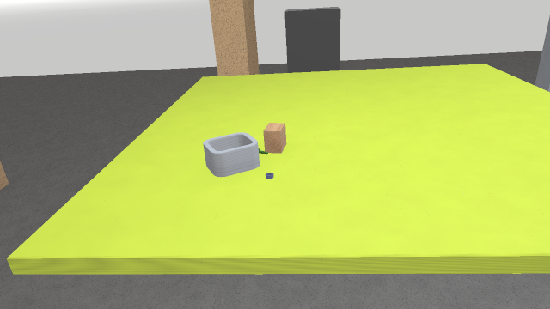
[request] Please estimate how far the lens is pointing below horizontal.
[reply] 24 degrees.
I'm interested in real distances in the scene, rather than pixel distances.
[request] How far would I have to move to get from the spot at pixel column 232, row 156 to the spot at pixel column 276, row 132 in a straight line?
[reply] 0.116 meters.
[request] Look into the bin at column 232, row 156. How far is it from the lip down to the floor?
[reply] 0.037 meters.
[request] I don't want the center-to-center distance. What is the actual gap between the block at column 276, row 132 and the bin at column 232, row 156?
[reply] 0.031 meters.
